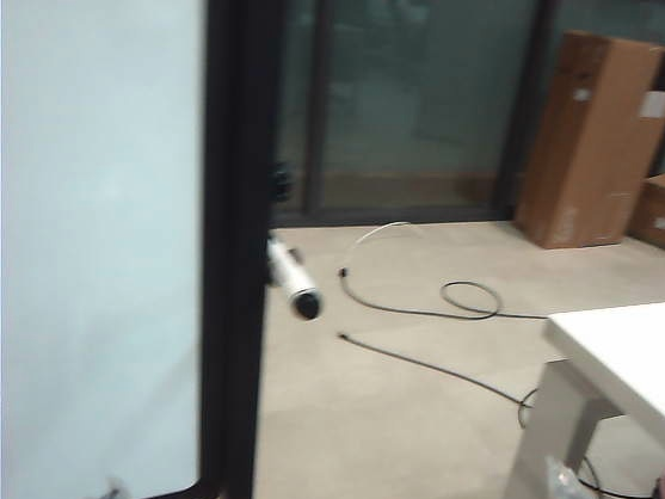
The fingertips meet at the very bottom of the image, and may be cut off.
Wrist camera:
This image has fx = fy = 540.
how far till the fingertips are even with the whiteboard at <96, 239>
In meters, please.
About 0.182 m, forward only.
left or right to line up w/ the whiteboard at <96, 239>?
Left.
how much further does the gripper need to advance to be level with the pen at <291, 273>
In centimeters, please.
19.3 cm forward.
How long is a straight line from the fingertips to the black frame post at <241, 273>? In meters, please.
0.224 m.
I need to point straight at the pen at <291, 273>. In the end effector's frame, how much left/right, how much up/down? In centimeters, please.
The in-plane displacement from the gripper axis to the pen at <291, 273> amounts to 4.8 cm left and 6.8 cm down.
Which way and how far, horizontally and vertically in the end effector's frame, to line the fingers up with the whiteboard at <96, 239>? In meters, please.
To line the gripper up with the whiteboard at <96, 239> in its own frame, it should move 0.143 m left and 0.043 m down.
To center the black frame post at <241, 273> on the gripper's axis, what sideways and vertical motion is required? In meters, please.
The gripper should go 0.077 m left and 0.071 m down.
